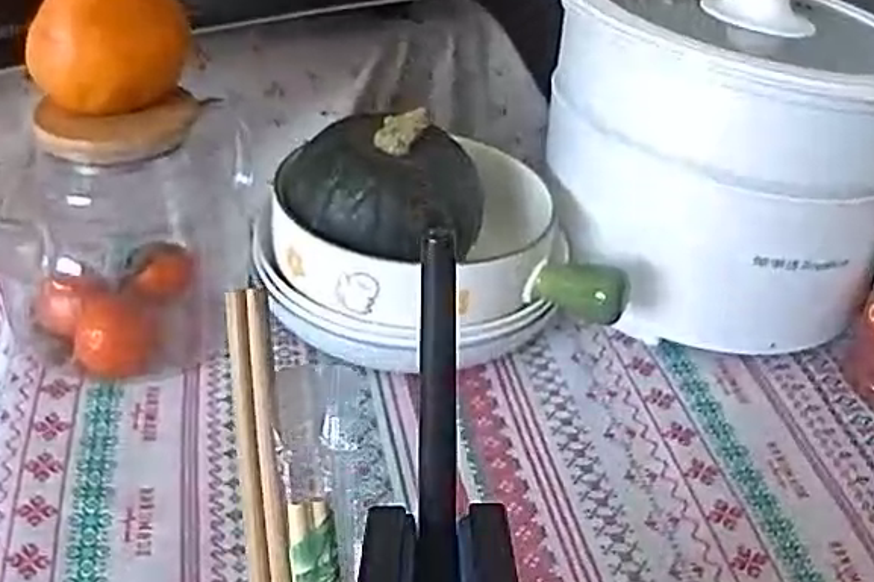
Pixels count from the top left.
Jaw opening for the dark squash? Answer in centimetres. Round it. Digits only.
10
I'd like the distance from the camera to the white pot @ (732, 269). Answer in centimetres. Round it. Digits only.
48
